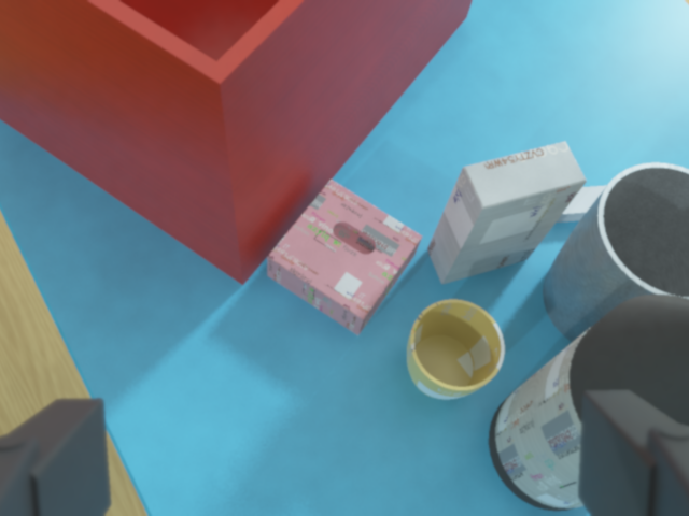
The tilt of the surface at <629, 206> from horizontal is 88°.
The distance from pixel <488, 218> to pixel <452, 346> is 3.4 inches.
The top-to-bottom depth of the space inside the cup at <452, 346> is 1.5 inches.
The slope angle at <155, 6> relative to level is 0°.
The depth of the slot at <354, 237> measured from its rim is 0.2 inches.
